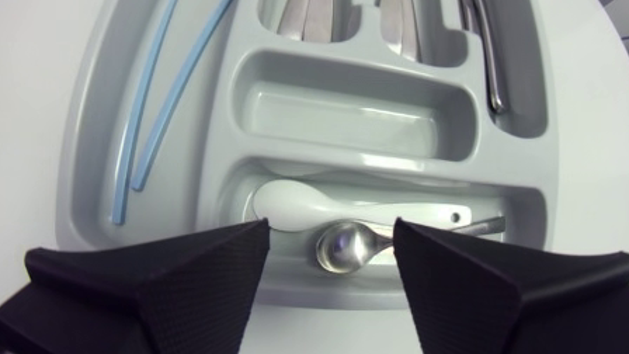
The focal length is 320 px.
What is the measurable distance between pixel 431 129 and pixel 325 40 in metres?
0.089

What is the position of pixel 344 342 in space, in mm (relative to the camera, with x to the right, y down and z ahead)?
(16, 97, 169)

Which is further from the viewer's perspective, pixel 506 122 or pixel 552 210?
pixel 506 122

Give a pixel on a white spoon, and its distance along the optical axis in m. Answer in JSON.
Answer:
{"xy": [319, 201], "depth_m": 0.174}

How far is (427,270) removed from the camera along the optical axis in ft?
0.289

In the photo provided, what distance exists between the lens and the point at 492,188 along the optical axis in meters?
0.162

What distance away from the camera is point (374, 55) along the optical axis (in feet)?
0.482

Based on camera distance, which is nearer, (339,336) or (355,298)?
(355,298)

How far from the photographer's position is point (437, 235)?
87 mm

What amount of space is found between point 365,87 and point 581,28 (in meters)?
0.319

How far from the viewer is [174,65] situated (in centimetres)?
17.9

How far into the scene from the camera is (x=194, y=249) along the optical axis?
0.075 meters

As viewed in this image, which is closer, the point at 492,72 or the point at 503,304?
the point at 503,304

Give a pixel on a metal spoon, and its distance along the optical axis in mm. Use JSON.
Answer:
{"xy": [351, 246], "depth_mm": 163}

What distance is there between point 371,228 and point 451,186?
5.0 centimetres

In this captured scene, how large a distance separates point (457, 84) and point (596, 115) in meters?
0.220

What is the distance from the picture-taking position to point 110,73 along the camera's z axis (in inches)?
5.78

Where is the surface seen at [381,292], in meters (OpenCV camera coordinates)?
(0.031, 0.057, 0.146)

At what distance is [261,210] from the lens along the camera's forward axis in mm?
168

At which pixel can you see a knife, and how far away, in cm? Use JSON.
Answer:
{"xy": [478, 11], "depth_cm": 20.9}
